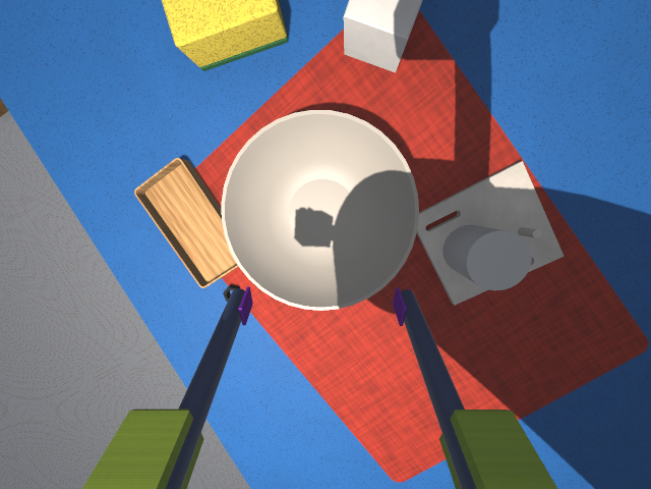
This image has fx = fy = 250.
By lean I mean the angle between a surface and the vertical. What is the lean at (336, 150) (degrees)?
45

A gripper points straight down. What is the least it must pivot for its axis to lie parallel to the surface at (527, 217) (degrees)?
90

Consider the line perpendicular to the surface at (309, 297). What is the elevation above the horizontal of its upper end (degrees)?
25

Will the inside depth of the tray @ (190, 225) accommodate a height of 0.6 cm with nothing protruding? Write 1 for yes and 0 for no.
1

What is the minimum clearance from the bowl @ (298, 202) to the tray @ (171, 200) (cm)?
2.1

